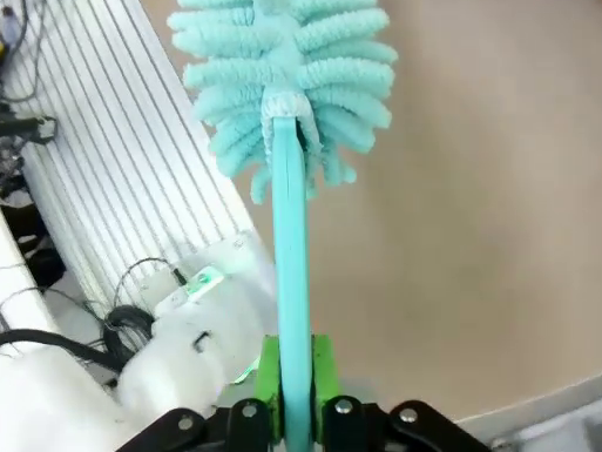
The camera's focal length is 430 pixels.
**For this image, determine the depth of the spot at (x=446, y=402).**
0.435 meters

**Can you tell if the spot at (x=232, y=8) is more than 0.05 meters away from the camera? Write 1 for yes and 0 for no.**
1

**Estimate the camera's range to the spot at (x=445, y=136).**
0.369 meters

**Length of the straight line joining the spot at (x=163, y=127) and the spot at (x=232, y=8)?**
0.555 meters

